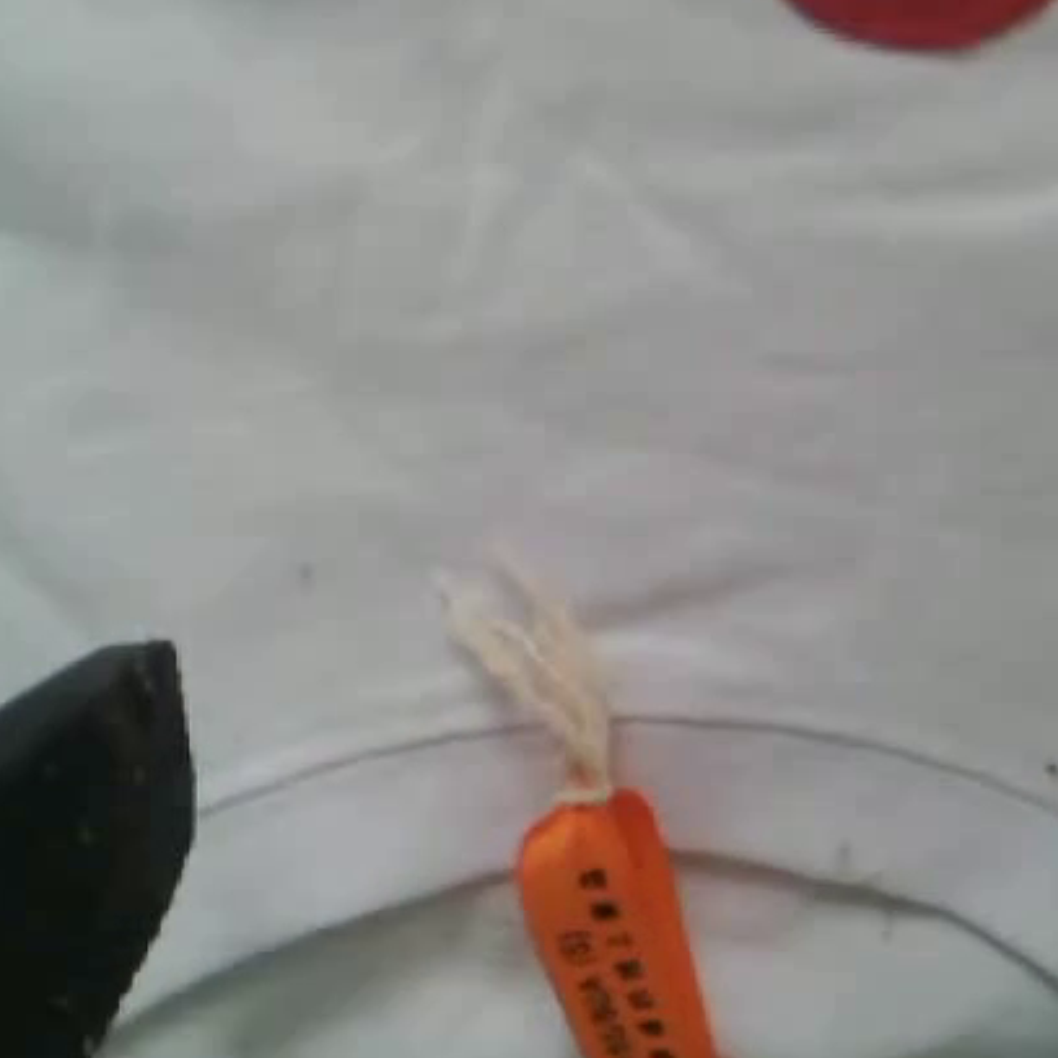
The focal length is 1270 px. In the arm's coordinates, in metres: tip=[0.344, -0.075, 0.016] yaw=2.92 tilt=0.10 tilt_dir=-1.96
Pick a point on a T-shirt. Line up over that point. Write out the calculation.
T-shirt: pixel (364, 208)
Spot straight below the gripper: (694, 593)
Offset right in the image ≈ -0.037 m
Offset up in the image ≈ 0.046 m
Image right, in the arm's axes = (cos(yaw), sin(yaw)) = (cos(2.92), sin(2.92)) = (-0.976, 0.220)
Image up, in the arm's axes = (-sin(yaw), cos(yaw)) = (-0.220, -0.976)
Move = offset right * image right + offset up * image up = -0.037 * (-0.976, 0.220) + 0.046 * (-0.220, -0.976) = (0.026, -0.053) m
Target = tip + move = (0.344, -0.075) + (0.026, -0.053) = (0.370, -0.128) m
Length of the move = sqrt(0.026^2 + (-0.053)^2) = 0.059 m
Already lined up (within 0.02 m)? 0.059 >= 0.02, so no
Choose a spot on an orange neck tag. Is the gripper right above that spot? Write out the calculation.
Orange neck tag: pixel (595, 867)
Spot straight below the gripper: (694, 593)
Offset right in the image ≈ -0.011 m
Offset up in the image ≈ -0.024 m
Image right, in the arm's axes = (cos(yaw), sin(yaw)) = (cos(2.92), sin(2.92)) = (-0.976, 0.220)
Image up, in the arm's axes = (-sin(yaw), cos(yaw)) = (-0.220, -0.976)
Move = offset right * image right + offset up * image up = -0.011 * (-0.976, 0.220) + (-0.024) * (-0.220, -0.976) = (0.016, 0.021) m
Target = tip + move = (0.344, -0.075) + (0.016, 0.021) = (0.360, -0.054) m
Length of the move = sqrt(0.016^2 + 0.021^2) = 0.026 m
Lined up (within 0.02 m)? 0.026 >= 0.02, so no
